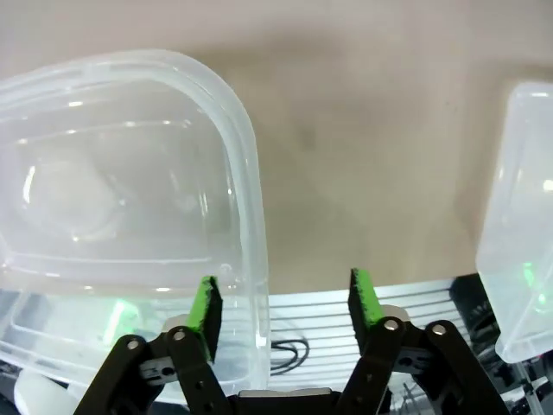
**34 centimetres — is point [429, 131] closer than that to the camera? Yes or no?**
Yes

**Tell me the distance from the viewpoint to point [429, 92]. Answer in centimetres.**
Around 17.0 centimetres.

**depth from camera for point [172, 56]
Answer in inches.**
Estimated at 6.3 inches.

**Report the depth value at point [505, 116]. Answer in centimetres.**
The camera is 17.3 centimetres from point [505, 116].

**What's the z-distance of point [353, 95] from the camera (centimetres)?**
That's 17.3 centimetres.

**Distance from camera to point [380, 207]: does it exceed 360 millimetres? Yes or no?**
No

